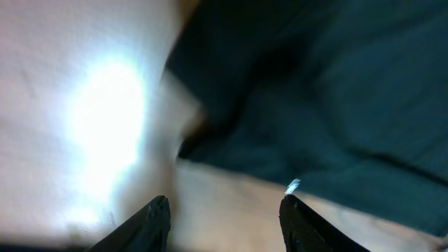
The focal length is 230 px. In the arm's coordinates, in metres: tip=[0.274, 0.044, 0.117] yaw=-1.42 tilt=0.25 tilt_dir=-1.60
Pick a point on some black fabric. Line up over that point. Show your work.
Black fabric: at (315, 75)
Going straight down, the gripper lands at: (189, 95)
Gap right in the picture ≈ 0.126 m
Gap up in the picture ≈ 0.011 m
Picture right, in the arm's axes = (cos(yaw), sin(yaw)) = (cos(-1.42), sin(-1.42)) = (0.150, -0.989)
Picture up, in the arm's axes = (-sin(yaw), cos(yaw)) = (0.989, 0.150)
Move = gap right × picture right + gap up × picture up = 0.126 × (0.150, -0.989) + 0.011 × (0.989, 0.150) = (0.030, -0.123) m
Goal = tip + move = (0.274, 0.044) + (0.030, -0.123) = (0.304, -0.079) m
Distance to move = √(0.030² + (-0.123)²) = 0.127 m
Lined up already (within 0.02 m)? 0.127 ≥ 0.02, so no
